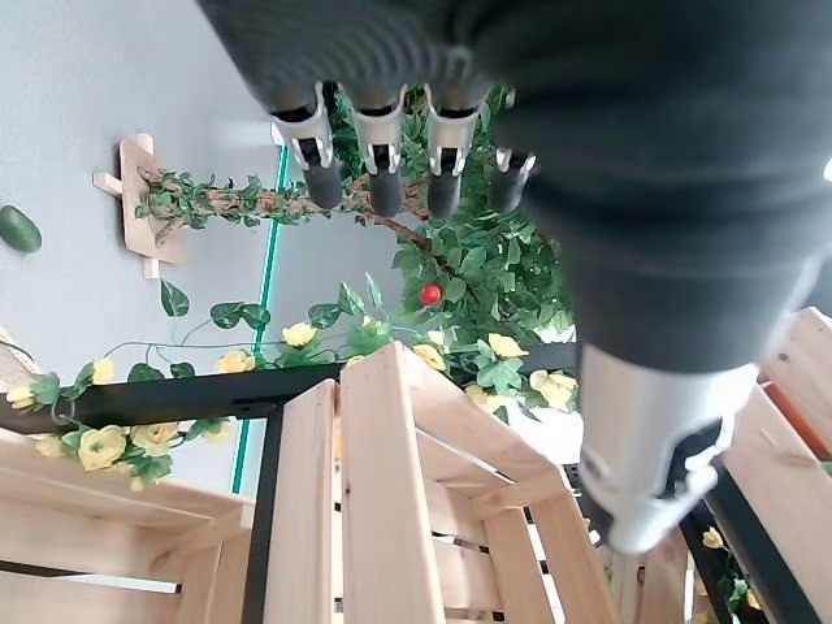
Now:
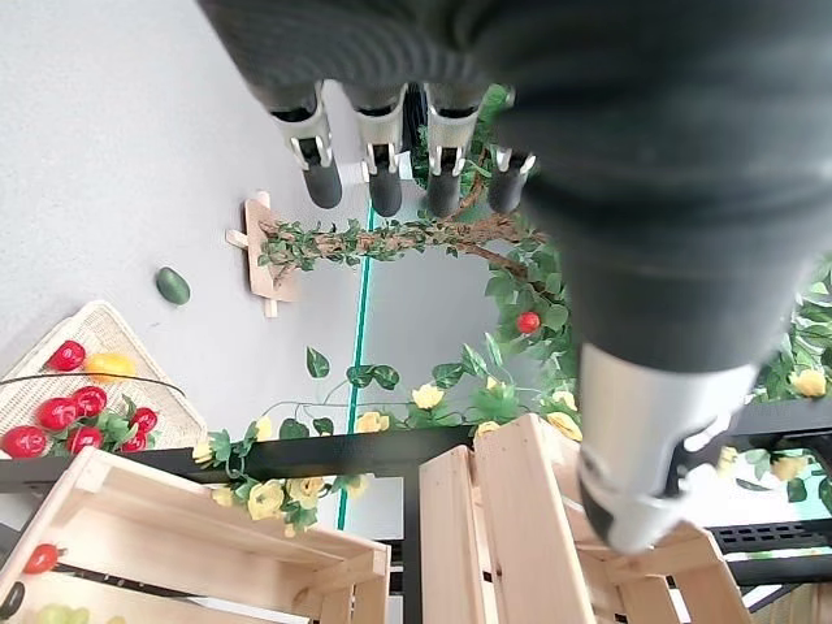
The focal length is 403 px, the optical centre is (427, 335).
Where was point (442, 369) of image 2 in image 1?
[319, 310]
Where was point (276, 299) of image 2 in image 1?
[158, 258]
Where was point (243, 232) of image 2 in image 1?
[117, 176]
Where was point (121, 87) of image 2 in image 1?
out of view
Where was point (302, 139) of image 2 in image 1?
on the gripper
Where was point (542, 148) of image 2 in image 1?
on the gripper
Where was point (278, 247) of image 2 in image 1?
[161, 199]
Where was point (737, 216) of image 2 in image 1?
on the gripper
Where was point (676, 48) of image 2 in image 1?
on the gripper
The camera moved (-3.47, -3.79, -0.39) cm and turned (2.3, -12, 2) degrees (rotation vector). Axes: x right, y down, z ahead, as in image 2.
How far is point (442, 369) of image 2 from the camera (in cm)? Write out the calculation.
In image 1: (319, 310)
Lens distortion: small
With the camera's turn undone = (319, 310) rotated by (-2.3, 12, -2) degrees = (405, 329)
Parallax in y = 329 - 369 = -40 px
Pixels from centre = 329 - 335 = -6 px
Depth = (focal length × move down - pixels from centre × move ahead) / parallax = (403 × (-3.79) - (-6) × (-0.39)) / (-40) = (-1527.37 - 2.34) / (-40) = -1529.71 / (-40) = 38.2 cm
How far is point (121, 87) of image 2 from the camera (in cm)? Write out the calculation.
In image 1: out of view, so can't triangulate
Depth by eye ≈ 102.7 cm
